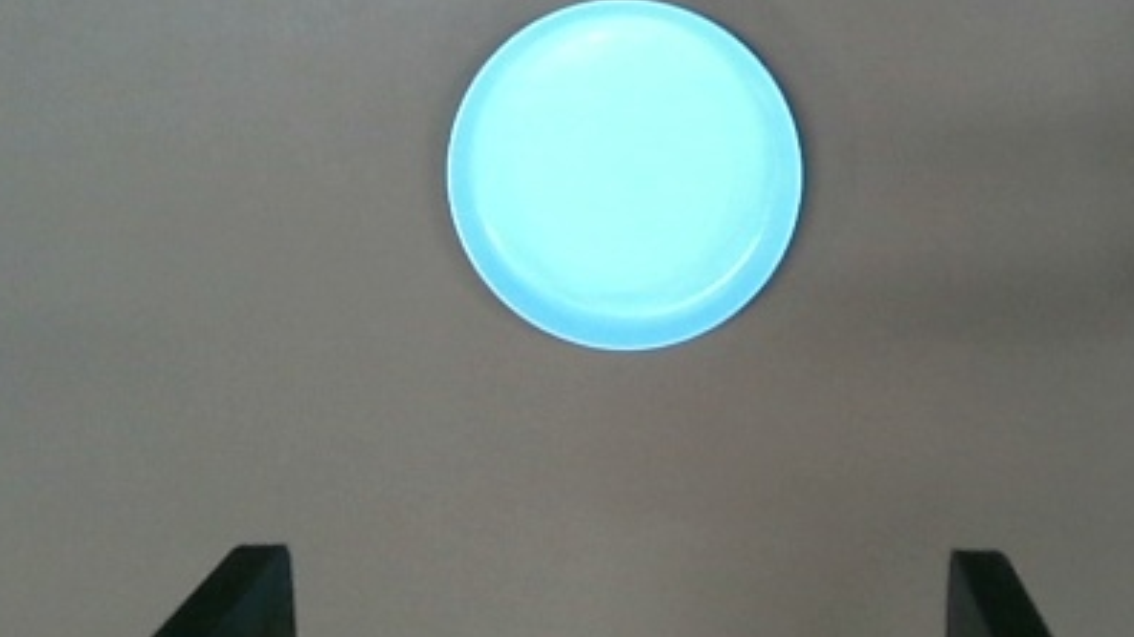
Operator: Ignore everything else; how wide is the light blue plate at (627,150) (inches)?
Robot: roughly 7.3 inches
